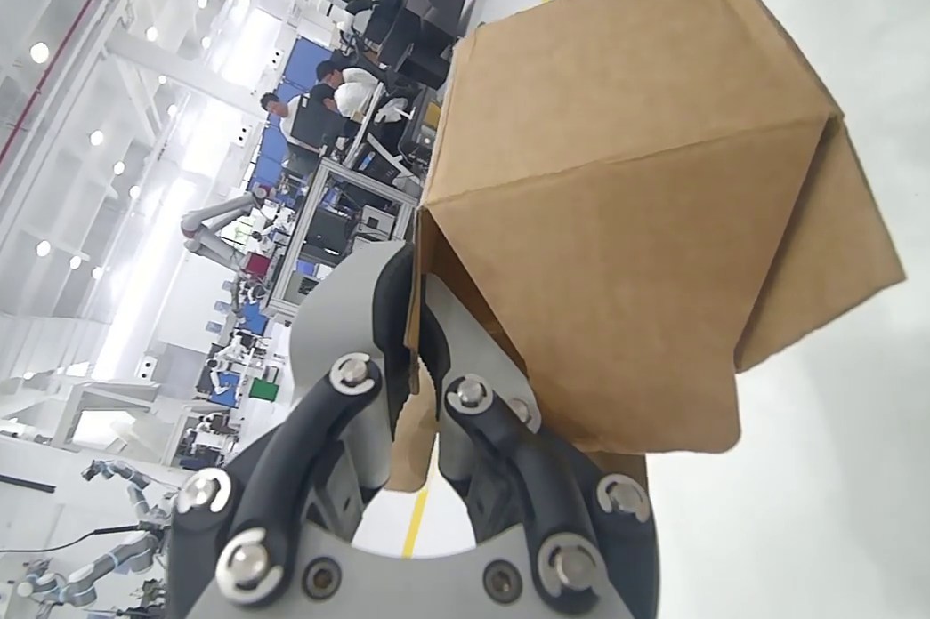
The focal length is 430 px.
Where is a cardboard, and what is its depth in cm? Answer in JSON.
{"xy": [651, 204], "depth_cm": 8.8}
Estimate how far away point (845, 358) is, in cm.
30.5
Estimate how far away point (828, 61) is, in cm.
37.9
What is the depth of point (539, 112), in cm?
10.4
